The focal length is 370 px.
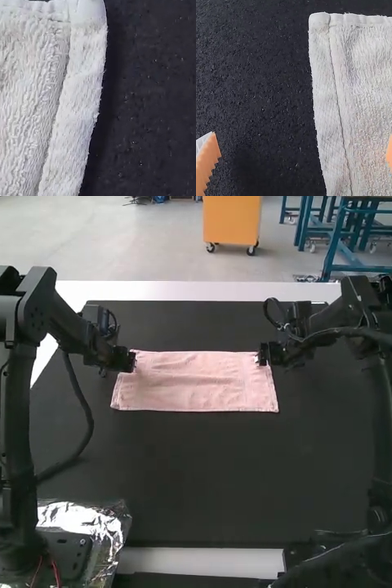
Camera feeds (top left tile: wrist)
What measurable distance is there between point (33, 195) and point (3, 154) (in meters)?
0.017

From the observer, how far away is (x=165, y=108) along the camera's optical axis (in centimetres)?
12.6

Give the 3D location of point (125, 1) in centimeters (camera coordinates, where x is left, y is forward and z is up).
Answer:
(-1.1, 14.2, 3.8)

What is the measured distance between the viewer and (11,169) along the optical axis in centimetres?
11.9

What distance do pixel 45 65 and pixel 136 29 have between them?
3.7 cm

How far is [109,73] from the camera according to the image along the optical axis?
0.429 ft

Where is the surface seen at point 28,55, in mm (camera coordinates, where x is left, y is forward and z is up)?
(25, 133, 16)

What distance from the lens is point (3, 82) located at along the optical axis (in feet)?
0.429

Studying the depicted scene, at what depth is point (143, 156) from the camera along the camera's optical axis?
0.121 meters

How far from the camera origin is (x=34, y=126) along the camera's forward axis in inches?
4.88

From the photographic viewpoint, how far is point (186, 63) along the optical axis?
13.1cm

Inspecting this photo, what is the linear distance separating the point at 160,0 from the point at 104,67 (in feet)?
0.126

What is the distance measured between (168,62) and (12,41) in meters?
0.059

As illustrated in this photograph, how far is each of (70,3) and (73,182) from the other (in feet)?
0.223

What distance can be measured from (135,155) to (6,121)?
0.150ft

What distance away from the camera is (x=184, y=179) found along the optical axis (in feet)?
0.385

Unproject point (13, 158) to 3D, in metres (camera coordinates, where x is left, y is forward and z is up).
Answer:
(0.028, 0.121, -0.020)

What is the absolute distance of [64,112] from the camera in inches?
4.91
